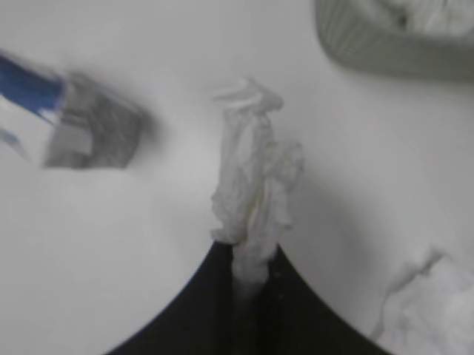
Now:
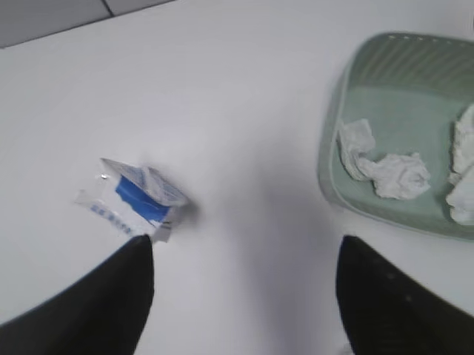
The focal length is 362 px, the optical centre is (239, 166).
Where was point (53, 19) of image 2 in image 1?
out of view
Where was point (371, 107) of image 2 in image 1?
out of view
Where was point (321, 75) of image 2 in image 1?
out of view
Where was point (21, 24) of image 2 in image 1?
out of view
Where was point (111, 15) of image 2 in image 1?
out of view
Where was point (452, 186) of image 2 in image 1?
out of view
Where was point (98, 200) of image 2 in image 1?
out of view
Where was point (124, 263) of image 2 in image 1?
on the gripper
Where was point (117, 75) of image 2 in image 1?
out of view
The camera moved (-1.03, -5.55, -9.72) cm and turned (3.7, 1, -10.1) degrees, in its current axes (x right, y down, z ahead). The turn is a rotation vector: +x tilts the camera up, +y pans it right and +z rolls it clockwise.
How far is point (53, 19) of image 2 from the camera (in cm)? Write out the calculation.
In image 1: out of view, so can't triangulate
Estimated depth ≈ 35.0 cm
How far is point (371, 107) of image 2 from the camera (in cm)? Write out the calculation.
In image 1: out of view, so can't triangulate
Estimated depth ≈ 35.9 cm
